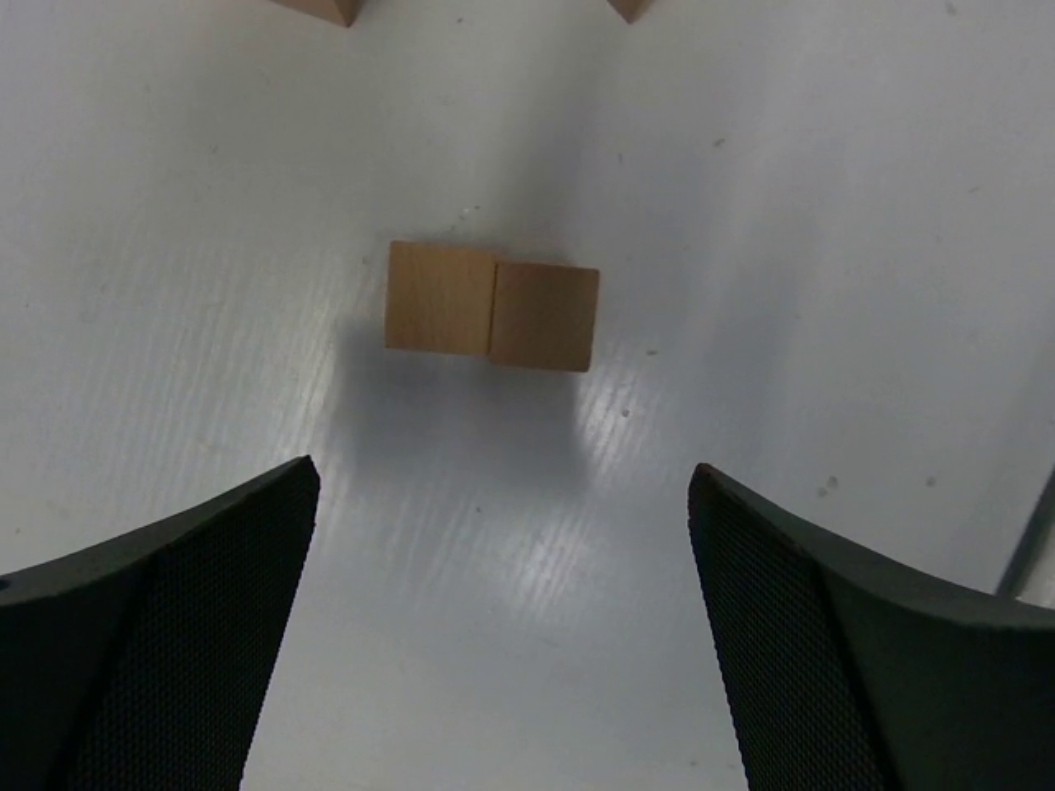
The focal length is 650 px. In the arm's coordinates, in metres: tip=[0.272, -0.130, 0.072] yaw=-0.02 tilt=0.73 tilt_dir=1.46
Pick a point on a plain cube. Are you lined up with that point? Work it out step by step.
Plain cube: pixel (440, 287)
Where the gripper would land if lowered vertically: (494, 421)
Error right in the picture ≈ -0.015 m
Error up in the picture ≈ 0.044 m
Picture right, in the arm's axes = (cos(yaw), sin(yaw)) = (cos(-0.02), sin(-0.02)) = (1.000, -0.020)
Picture up, in the arm's axes = (-sin(yaw), cos(yaw)) = (0.020, 1.000)
Move = error right * picture right + error up * picture up = -0.015 * (1.000, -0.020) + 0.044 * (0.020, 1.000) = (-0.014, 0.044) m
New position = tip + move = (0.272, -0.130) + (-0.014, 0.044) = (0.258, -0.086) m
Distance to move = sqrt((-0.014)^2 + 0.044^2) = 0.046 m
Lined up (within 0.02 m)? 0.046 >= 0.02, so no
